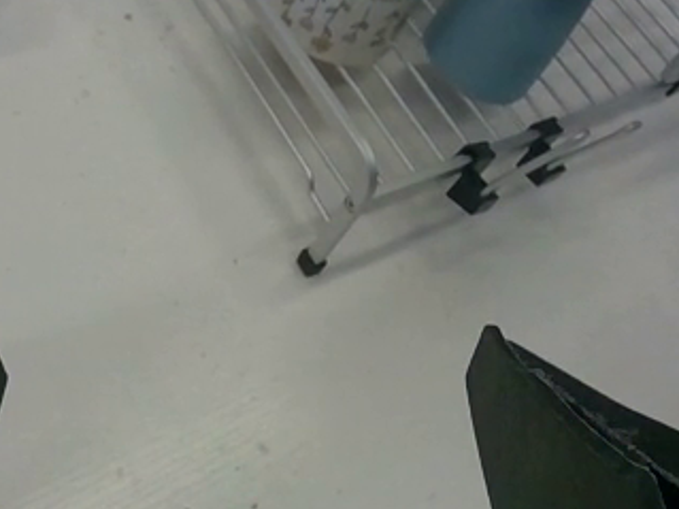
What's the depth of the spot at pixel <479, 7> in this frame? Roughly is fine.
50 cm

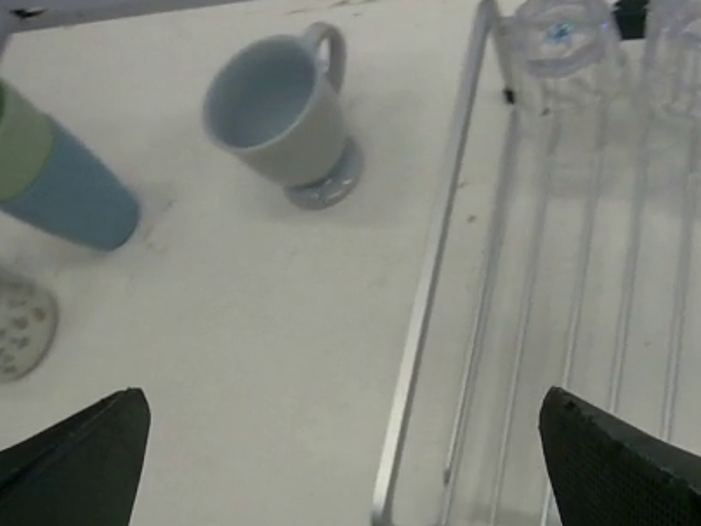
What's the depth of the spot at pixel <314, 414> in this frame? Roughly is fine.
43 cm

